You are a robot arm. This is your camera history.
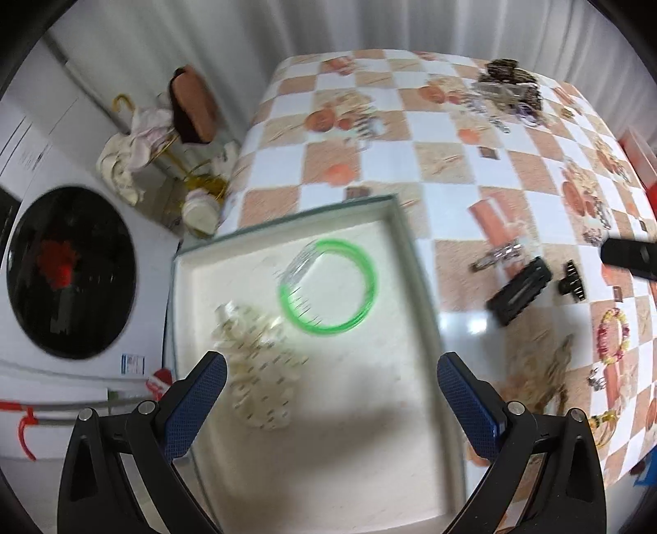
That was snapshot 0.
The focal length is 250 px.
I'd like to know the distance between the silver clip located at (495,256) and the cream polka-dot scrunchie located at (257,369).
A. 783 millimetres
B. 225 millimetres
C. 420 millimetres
B
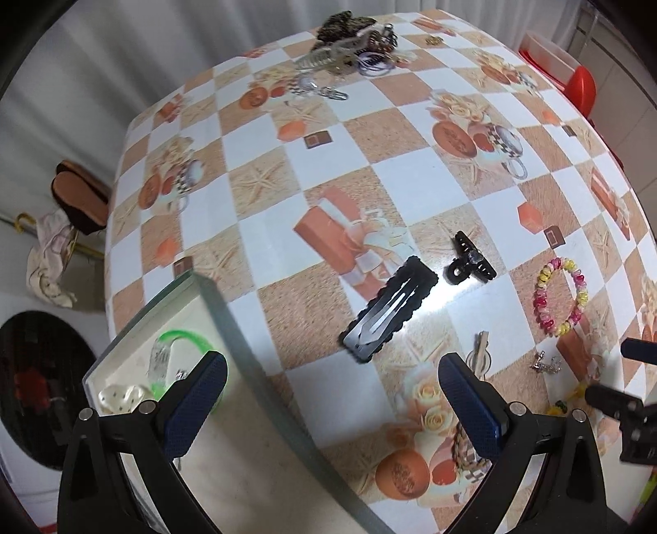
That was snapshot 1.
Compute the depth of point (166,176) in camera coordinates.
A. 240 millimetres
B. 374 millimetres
A
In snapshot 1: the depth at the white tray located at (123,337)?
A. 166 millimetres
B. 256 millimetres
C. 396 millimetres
A
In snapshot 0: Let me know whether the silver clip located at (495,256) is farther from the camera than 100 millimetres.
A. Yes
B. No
A
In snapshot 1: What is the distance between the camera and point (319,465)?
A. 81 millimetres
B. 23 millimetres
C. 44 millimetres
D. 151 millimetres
D
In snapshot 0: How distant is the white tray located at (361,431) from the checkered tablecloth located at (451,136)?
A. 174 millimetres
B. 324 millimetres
B
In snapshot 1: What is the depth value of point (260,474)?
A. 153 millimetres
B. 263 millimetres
A
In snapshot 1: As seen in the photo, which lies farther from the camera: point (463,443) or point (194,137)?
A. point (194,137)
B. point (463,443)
A
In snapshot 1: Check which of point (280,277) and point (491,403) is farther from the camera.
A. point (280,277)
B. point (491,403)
A
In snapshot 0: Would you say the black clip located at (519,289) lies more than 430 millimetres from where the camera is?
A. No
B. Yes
A
